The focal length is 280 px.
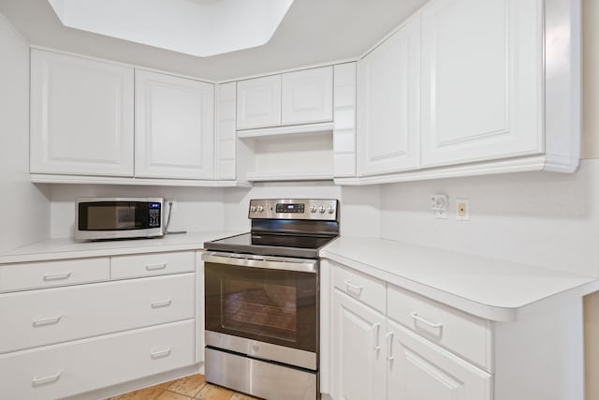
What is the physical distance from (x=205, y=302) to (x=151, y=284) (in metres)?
0.33

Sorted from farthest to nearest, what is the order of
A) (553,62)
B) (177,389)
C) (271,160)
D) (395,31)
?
(271,160), (177,389), (395,31), (553,62)

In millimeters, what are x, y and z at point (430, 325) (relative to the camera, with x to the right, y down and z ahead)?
(398, 380, 862)

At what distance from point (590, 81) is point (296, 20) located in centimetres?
119

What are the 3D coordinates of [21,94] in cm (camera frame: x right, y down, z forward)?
(-155, -59, 158)

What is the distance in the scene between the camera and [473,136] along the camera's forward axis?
105 centimetres

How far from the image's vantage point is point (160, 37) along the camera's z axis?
1.69 meters

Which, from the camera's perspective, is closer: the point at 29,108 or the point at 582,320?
the point at 582,320

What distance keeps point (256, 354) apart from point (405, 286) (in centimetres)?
108

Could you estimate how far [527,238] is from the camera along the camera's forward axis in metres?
1.09

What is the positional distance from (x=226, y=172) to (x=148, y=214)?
60 cm

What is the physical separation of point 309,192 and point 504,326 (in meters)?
1.58

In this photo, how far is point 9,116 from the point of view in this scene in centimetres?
150

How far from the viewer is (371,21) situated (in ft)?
4.66

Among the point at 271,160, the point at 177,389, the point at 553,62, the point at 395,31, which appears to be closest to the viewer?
the point at 553,62

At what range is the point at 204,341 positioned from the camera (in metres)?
1.80

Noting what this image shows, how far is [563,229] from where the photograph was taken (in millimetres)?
980

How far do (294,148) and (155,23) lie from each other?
1177 millimetres

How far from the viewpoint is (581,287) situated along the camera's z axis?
837mm

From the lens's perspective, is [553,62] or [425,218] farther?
[425,218]

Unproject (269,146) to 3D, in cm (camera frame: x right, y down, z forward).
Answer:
(-25, -44, 234)

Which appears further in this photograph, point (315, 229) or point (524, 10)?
point (315, 229)

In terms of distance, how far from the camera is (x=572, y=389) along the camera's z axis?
86cm
